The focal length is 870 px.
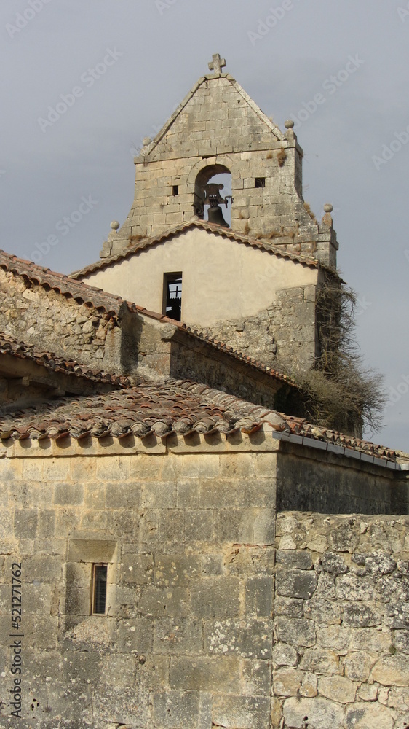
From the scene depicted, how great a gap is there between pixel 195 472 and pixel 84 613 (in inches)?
65.2

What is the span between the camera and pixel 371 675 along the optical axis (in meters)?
6.70

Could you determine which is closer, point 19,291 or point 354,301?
point 19,291

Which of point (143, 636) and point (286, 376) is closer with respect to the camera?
point (143, 636)

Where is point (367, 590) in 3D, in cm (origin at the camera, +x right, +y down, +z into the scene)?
(127, 177, 677)

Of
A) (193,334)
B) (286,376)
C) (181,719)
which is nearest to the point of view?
(181,719)

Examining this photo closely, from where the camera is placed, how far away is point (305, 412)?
15516 millimetres

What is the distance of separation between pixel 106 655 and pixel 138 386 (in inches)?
151

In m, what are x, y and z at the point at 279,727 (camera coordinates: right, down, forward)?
(0.60, 2.90, 6.91)

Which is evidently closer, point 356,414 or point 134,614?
point 134,614

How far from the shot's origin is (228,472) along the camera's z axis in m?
7.46

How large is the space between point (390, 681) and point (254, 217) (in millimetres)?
12405

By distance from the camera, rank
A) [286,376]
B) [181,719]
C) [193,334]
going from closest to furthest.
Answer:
[181,719], [193,334], [286,376]

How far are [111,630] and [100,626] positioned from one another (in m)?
0.13

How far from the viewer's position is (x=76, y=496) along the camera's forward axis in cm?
810

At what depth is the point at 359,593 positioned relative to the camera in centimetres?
680

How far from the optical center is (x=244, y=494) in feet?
24.2

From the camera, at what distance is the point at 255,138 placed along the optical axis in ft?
59.3

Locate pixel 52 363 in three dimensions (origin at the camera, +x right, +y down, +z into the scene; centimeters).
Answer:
(-177, -1, 1004)

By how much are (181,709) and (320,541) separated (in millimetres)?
1854

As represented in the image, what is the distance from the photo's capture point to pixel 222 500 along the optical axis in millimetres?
7449

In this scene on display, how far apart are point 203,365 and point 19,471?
4.33 meters

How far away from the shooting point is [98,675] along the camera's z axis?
761cm
